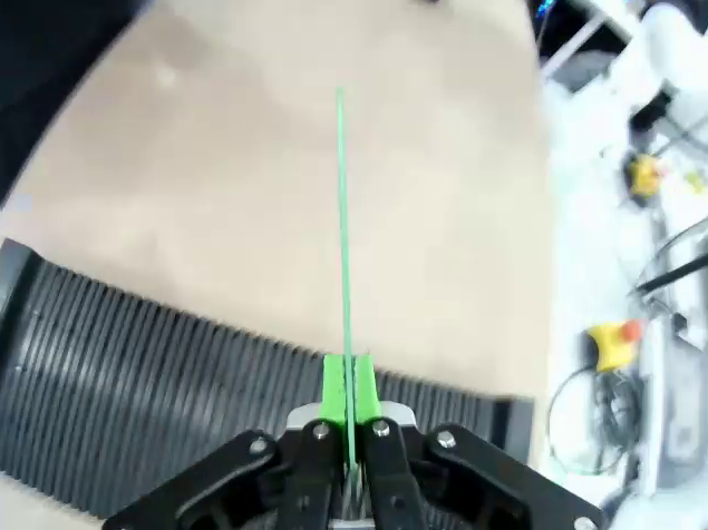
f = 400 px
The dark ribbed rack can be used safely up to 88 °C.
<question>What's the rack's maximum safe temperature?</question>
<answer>The rack can be used safely up to 88 °C.</answer>
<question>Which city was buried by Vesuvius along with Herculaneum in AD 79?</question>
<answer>Pompeii was buried along with Herculaneum.</answer>
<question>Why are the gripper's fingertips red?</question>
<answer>They aren't red; they're bright green.</answer>
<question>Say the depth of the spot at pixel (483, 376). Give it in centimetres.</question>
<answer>38.1</answer>
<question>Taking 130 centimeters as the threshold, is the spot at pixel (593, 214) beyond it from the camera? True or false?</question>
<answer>False.</answer>
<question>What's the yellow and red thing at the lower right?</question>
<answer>It looks like an emergency stop button.</answer>
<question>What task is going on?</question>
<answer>The gripper seems to be handling a thin, flat item above a ribbed rack on a table.</answer>
